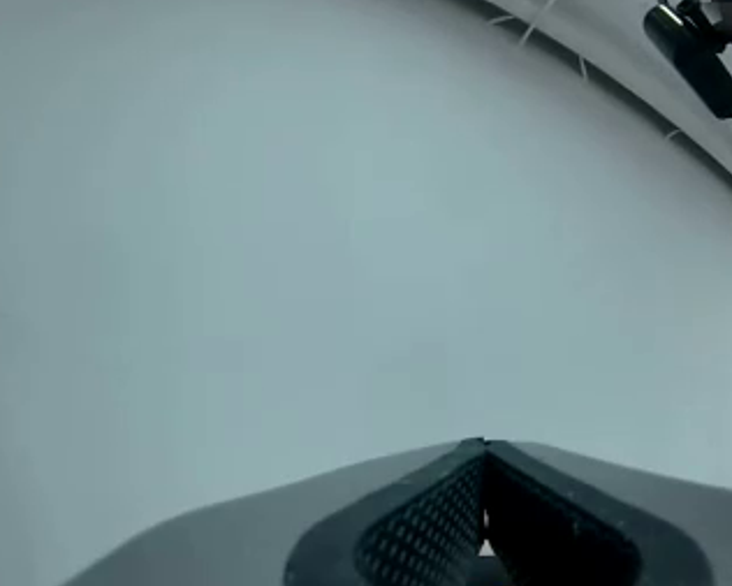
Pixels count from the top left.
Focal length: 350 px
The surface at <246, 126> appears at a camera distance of 103.2 centimeters.
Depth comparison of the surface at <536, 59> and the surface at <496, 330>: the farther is the surface at <536, 59>.
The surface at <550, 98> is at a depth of 126.6 centimeters.
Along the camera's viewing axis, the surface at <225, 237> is 96.3 centimeters out.
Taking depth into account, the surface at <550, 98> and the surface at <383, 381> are 137.6 centimeters apart.
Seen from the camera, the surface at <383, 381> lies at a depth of 94.5 centimeters.
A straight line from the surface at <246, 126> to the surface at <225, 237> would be 35.4 centimeters long.
